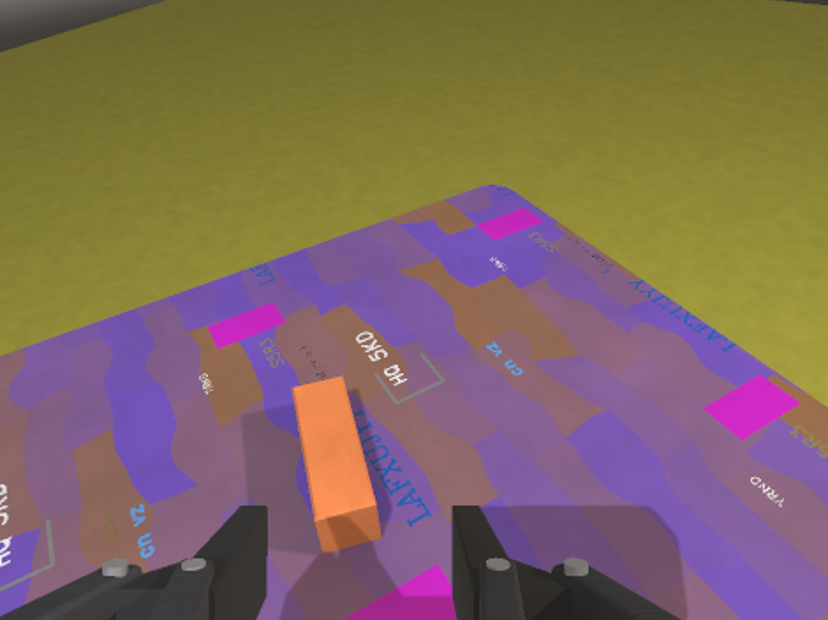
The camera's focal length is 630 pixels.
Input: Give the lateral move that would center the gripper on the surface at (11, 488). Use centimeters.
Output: left: 16.4cm
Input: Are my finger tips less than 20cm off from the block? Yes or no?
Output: yes
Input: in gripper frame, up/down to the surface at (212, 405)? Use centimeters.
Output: up: 1.2cm
